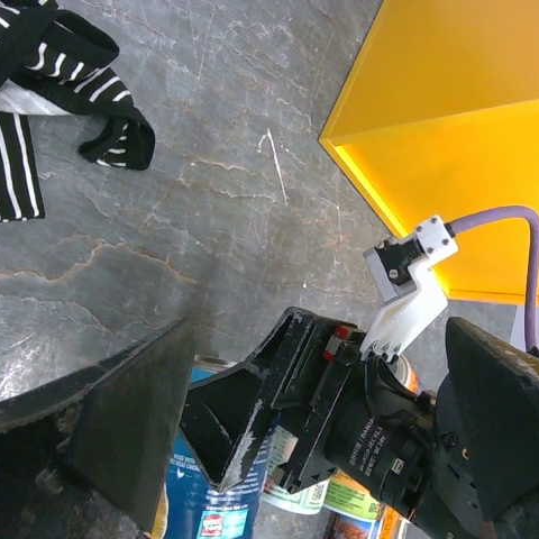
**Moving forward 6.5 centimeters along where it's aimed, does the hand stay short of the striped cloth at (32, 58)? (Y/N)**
Y

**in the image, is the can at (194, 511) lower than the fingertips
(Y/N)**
Y.

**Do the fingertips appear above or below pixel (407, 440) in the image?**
The fingertips appear above pixel (407, 440) in the image.

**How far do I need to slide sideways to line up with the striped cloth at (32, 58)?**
Close to 14.3 centimeters to the left.

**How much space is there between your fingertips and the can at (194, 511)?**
17.8 centimeters.

